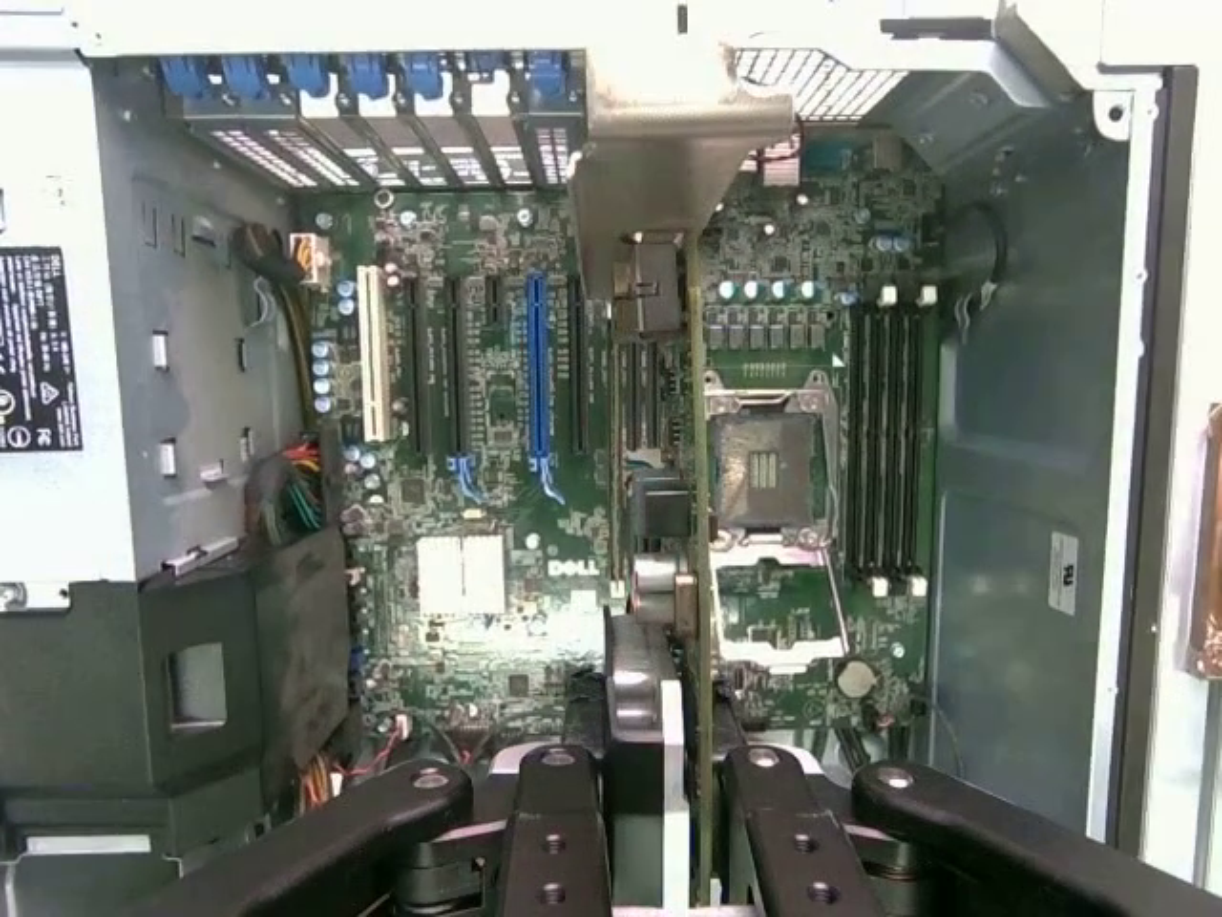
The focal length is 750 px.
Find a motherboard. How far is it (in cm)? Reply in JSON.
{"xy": [476, 574], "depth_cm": 38.9}
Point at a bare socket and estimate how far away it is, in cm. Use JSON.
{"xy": [774, 447], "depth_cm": 38.9}
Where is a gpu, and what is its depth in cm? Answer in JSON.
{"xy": [659, 306], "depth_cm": 12.2}
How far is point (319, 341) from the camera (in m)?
0.380
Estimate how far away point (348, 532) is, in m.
0.384
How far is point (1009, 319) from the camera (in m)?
0.322
